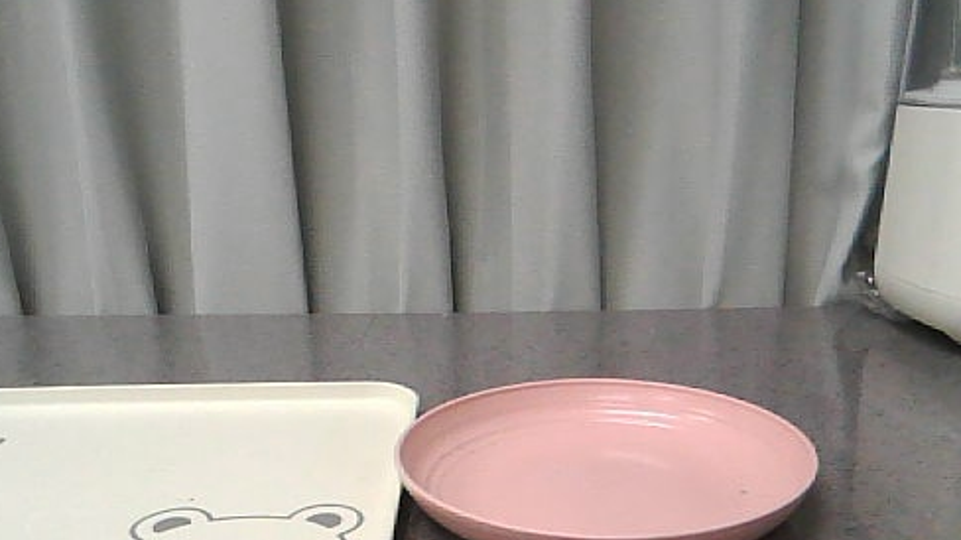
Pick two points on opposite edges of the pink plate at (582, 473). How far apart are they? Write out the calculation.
True size ~ 18.6 cm
Opposite edges: (402, 473), (816, 473)
Size in pixels = 816 - 402 = 414 px
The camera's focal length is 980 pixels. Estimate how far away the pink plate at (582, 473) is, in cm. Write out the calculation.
Depth = focal length * true size / size in pixels = 980 * 18.6 / 414 = 44.0 cm
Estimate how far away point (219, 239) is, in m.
0.83
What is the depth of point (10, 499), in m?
0.48
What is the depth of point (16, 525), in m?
0.45
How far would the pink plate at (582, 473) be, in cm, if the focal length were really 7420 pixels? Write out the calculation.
Depth = focal length * true size / size in pixels = 7420 * 18.6 / 414 = 333.4 cm
